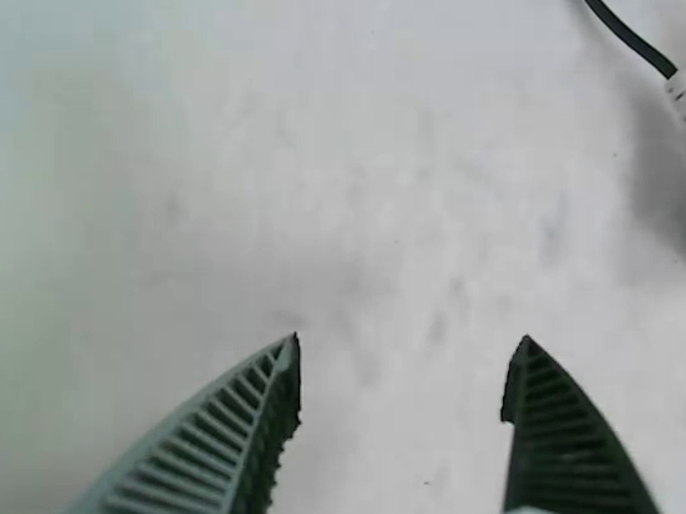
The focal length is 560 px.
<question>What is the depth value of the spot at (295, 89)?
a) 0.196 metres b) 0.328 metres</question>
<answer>a</answer>
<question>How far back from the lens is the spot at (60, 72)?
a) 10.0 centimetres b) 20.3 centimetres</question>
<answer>b</answer>
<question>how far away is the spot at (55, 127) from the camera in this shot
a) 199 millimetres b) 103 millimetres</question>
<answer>a</answer>
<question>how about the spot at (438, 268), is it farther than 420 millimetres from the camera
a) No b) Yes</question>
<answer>a</answer>
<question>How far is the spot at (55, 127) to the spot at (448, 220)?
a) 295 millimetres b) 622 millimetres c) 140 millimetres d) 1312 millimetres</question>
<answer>c</answer>
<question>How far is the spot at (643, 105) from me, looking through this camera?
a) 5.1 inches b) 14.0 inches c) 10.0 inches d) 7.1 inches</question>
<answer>d</answer>
